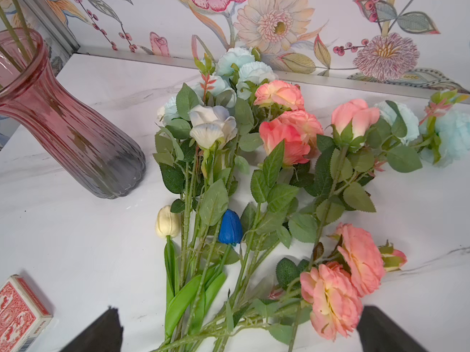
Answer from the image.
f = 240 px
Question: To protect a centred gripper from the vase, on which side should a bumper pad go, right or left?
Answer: left

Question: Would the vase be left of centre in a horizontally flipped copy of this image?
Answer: no

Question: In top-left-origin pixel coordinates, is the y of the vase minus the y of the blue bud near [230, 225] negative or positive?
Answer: negative

